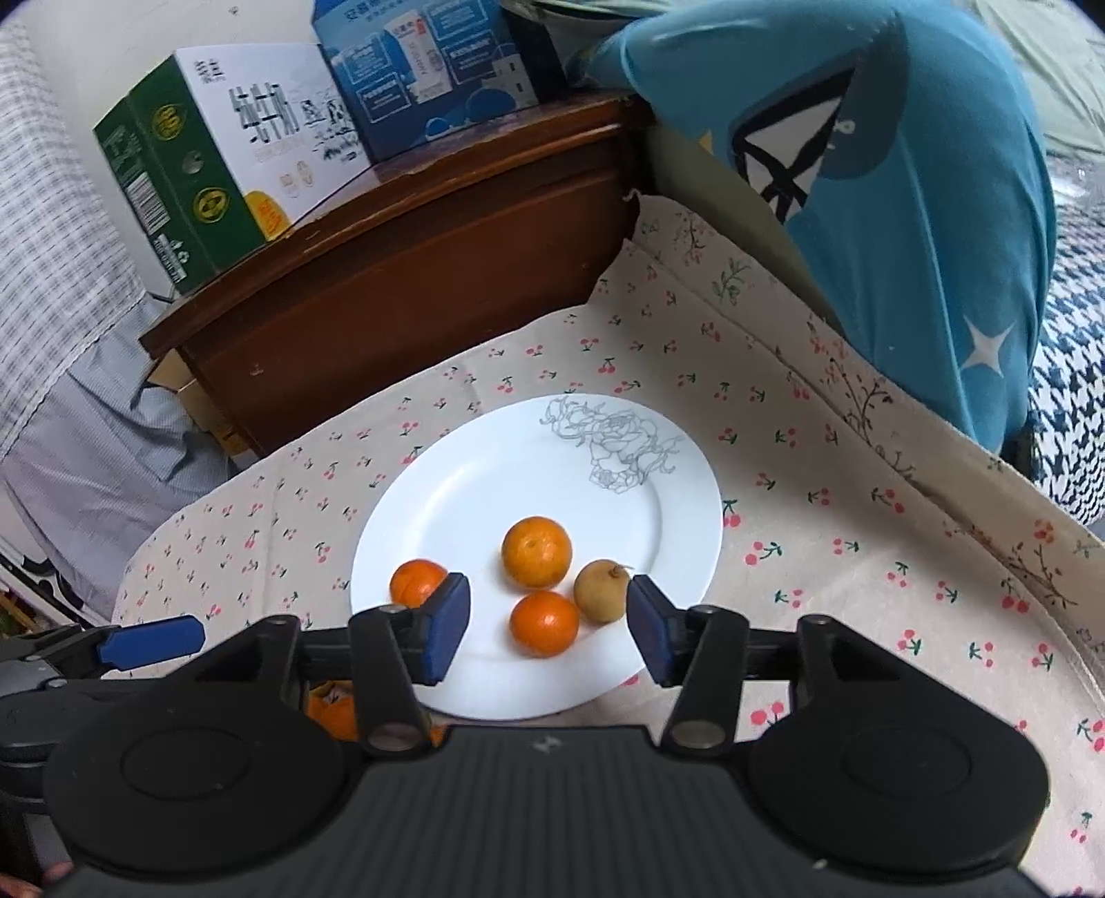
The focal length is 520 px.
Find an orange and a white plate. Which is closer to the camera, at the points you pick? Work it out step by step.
Orange: at (535, 547), depth ≈ 23.4 cm
White plate: at (630, 488), depth ≈ 27.6 cm
Depths: 23.4 < 27.6
Answer: orange
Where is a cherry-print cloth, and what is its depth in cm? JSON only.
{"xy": [857, 510], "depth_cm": 21.5}
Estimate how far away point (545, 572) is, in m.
0.233
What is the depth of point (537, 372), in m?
0.384
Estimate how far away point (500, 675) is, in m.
0.216
